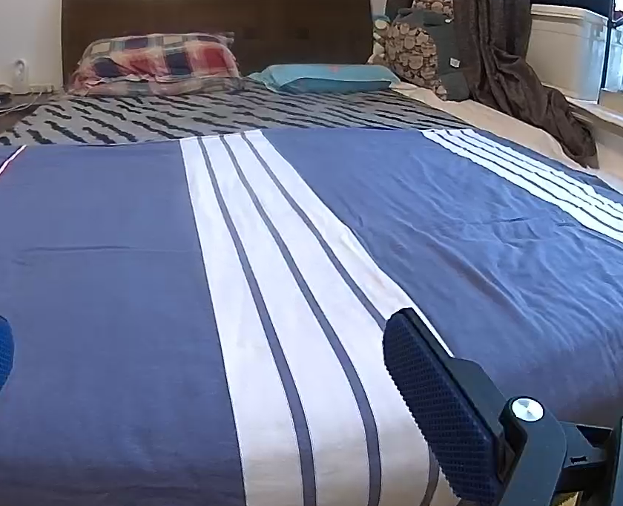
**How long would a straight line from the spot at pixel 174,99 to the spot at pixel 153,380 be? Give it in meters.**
1.401 m

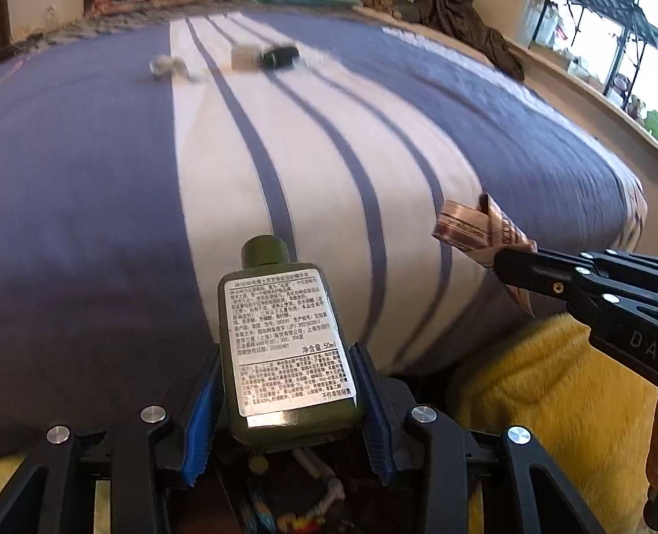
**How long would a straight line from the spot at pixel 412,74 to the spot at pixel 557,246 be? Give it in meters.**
0.282 m

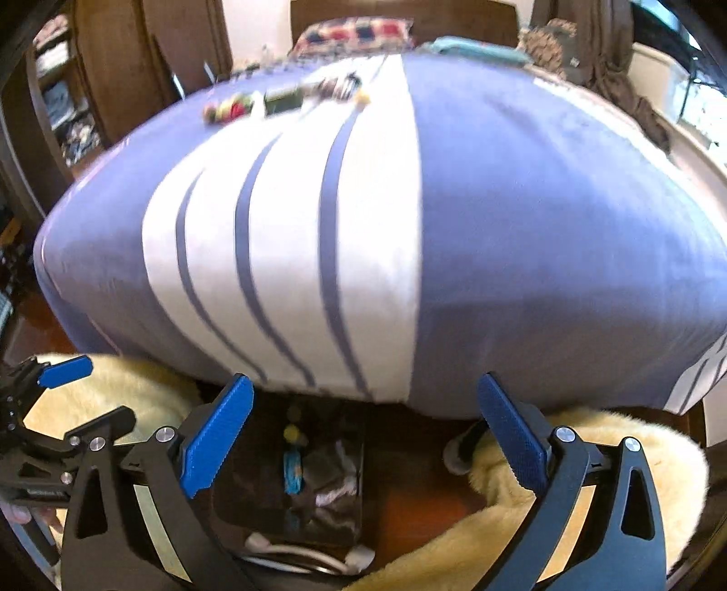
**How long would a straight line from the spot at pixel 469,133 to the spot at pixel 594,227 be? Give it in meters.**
0.104 m

